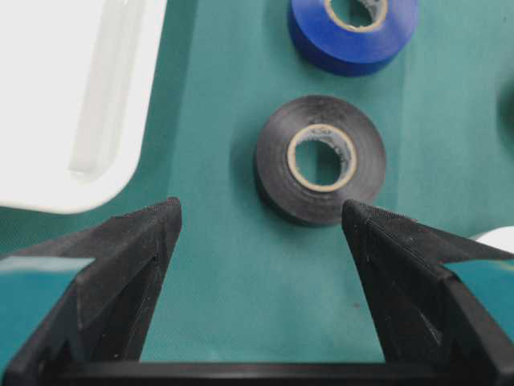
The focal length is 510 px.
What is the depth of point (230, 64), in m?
0.29
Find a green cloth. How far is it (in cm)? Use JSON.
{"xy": [261, 287], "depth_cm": 26.8}
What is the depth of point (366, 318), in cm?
27.2
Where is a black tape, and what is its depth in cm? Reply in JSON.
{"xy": [332, 120], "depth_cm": 27.6}
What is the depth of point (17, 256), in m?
0.10
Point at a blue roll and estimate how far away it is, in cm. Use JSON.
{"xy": [341, 48], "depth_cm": 28.8}
